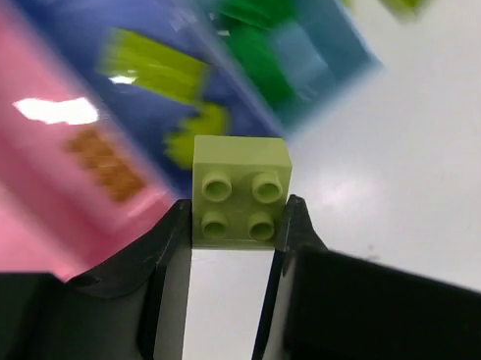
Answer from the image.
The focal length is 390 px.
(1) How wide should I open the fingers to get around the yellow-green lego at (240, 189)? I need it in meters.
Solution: 0.031 m
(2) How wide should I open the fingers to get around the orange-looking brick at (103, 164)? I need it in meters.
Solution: 0.028 m
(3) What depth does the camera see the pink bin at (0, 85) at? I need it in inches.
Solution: 10.2 in
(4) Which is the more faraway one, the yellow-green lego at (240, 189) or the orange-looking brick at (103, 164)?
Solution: the orange-looking brick
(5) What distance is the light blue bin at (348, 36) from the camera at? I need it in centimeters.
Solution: 23.2 cm
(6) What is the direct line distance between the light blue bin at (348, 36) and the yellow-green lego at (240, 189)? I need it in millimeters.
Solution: 154 mm
